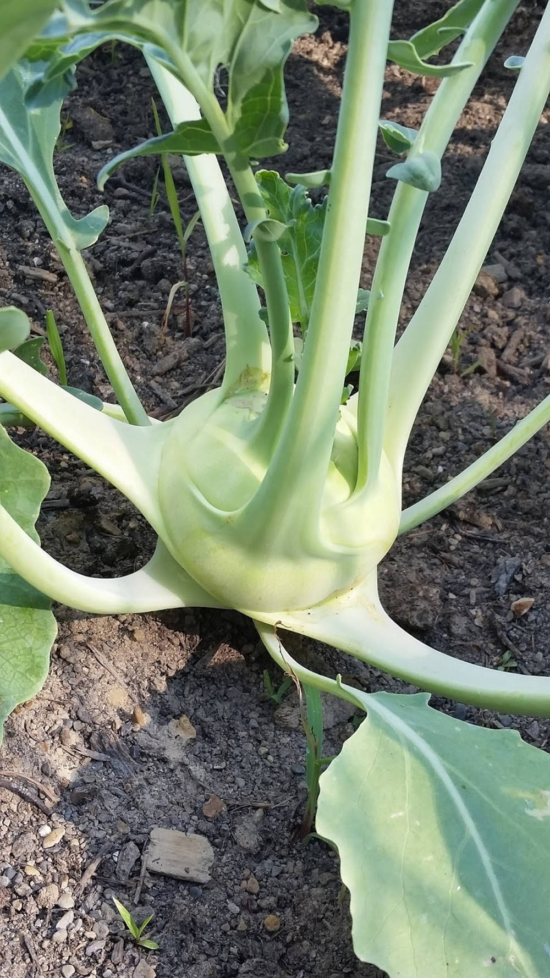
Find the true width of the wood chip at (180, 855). 0.017 m
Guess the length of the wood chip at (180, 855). 0.025 m
